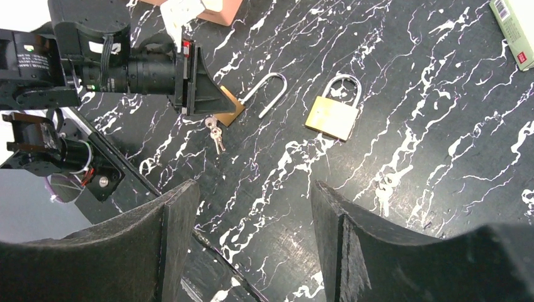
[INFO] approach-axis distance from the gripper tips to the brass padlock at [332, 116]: 22.2 cm.
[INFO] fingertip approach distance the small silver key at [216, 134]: 24.5 cm.
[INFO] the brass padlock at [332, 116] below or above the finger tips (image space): Above.
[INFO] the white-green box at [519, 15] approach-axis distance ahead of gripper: 27.7 cm.
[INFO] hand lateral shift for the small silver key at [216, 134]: Left by 7.7 cm.
